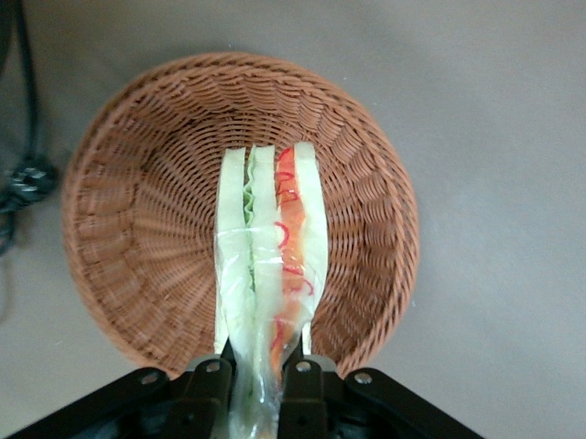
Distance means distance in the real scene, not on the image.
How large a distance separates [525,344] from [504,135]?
7.69 inches

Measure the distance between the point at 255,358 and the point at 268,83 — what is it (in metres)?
0.202

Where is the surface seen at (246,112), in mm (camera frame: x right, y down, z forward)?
(-42, -96, 304)

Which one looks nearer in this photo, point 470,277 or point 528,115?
point 528,115

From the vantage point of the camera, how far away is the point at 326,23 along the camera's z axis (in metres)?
0.290

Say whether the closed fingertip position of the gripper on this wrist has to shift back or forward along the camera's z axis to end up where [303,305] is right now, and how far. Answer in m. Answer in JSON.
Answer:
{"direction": "back", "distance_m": 0.021}

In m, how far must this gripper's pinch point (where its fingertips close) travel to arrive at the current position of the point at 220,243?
0.050

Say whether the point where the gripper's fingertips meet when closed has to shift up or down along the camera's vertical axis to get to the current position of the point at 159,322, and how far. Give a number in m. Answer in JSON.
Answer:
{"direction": "down", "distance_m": 0.042}

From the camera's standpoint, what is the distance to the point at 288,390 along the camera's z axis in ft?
0.337

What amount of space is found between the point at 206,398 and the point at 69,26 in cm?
35.9

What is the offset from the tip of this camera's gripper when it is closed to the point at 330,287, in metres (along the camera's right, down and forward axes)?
(0.045, 0.006, 0.161)

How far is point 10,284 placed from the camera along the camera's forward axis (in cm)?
38.3

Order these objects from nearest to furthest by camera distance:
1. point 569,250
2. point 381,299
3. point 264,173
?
1. point 264,173
2. point 381,299
3. point 569,250

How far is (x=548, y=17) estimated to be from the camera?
10.72 inches

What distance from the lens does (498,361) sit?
33.9 centimetres

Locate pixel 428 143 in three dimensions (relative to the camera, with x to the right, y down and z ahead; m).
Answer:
(0.114, -0.069, 0.302)

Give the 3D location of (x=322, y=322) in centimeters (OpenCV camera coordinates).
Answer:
(2.5, 9.2, 33.1)

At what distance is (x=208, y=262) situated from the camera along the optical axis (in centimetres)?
33.8

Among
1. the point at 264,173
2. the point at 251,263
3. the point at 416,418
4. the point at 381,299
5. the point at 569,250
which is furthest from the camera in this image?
the point at 569,250

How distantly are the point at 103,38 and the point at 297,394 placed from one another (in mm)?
347

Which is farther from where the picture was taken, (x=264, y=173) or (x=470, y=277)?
(x=470, y=277)

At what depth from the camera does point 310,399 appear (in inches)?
3.76

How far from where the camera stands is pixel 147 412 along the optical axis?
10.2cm

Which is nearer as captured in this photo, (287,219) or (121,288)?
(287,219)

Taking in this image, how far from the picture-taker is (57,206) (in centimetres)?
35.5

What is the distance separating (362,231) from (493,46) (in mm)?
181

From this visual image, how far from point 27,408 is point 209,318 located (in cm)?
27.3
